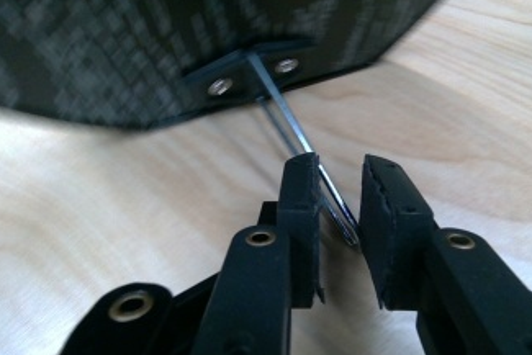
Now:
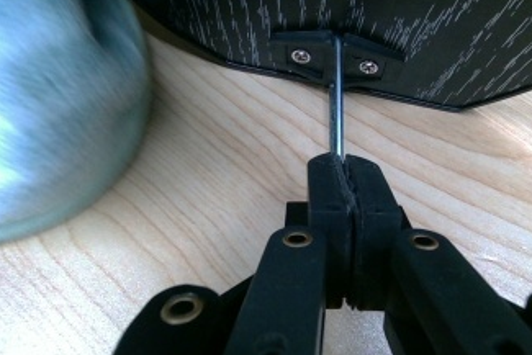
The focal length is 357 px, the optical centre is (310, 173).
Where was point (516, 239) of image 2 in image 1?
hidden
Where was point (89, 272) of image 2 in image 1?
[2, 313]
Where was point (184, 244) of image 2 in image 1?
[98, 278]
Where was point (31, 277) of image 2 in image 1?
out of view
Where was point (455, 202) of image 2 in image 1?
hidden
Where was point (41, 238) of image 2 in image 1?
out of view
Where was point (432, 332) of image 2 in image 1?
on the gripper
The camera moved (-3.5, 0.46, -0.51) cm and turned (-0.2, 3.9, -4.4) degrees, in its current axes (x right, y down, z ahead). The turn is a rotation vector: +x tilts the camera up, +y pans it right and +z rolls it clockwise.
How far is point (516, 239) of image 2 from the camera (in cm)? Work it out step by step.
Match in image 1: hidden, so can't triangulate
Estimated depth ~ 12.0 cm
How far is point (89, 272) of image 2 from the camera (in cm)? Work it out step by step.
Match in image 1: (2, 313)
Lens distortion: small
With the camera's turn undone = (2, 313) rotated by (0.2, -3.9, 4.4) degrees = (-53, 294)
Parallax in x = -53 - 89 = -142 px
Pixels from centre = -53 - 310 = -363 px
Depth = (focal length * move right - pixels from centre * move ahead) / parallax = (357 * (-3.5) - (-363) * (-0.51)) / (-142) = (-1249.5 - 185.13) / (-142) = -1434.63 / (-142) = 10.1 cm
